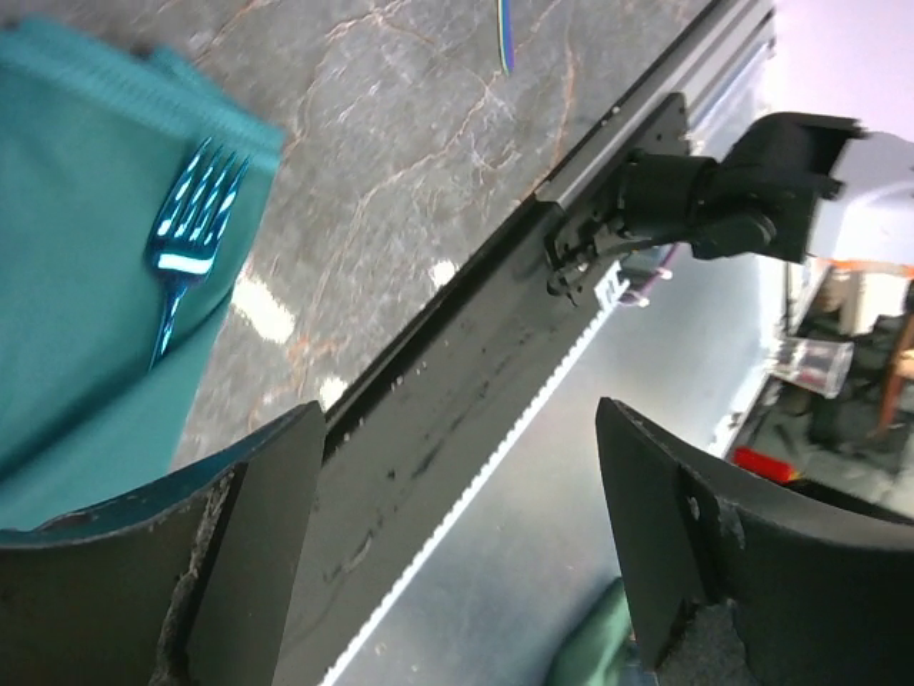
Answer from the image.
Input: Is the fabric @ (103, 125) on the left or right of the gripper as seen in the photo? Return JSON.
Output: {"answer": "left"}
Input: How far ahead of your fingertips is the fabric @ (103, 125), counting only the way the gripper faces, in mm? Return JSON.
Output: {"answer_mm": 87}
